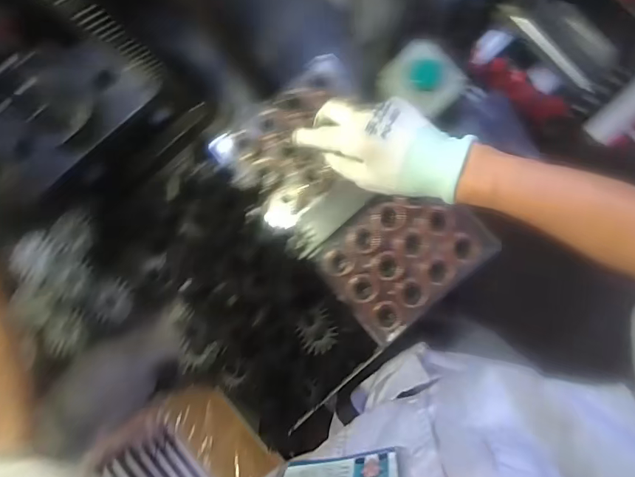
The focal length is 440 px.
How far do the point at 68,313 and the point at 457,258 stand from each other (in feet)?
1.603

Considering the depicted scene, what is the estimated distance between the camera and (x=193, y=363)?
22.55 inches

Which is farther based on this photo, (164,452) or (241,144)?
(164,452)

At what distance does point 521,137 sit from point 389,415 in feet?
2.423

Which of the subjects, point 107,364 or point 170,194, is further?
point 107,364

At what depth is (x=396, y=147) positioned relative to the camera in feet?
1.229

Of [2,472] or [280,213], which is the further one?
[280,213]

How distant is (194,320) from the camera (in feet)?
1.830

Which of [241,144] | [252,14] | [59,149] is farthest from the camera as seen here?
[252,14]

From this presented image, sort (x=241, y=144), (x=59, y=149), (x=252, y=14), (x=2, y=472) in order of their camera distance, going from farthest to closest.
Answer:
1. (x=252, y=14)
2. (x=241, y=144)
3. (x=59, y=149)
4. (x=2, y=472)

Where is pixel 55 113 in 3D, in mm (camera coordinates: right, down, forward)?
(-280, -136, 496)

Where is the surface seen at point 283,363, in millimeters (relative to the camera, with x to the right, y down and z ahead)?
(-42, 165, 594)

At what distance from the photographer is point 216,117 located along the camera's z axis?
0.613 metres

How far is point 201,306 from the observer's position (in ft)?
1.816

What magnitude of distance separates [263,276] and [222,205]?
0.329ft

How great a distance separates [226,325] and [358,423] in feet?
0.706

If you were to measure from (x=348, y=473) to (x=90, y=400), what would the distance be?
46.9 cm

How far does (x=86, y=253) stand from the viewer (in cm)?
56.2

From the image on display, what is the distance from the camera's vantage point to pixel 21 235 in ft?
1.845

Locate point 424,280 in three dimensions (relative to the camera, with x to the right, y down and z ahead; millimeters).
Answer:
(142, 55, 568)

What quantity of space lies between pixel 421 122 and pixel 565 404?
9.92 inches

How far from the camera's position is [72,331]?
21.95 inches

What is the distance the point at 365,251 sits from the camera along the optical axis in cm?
58.4
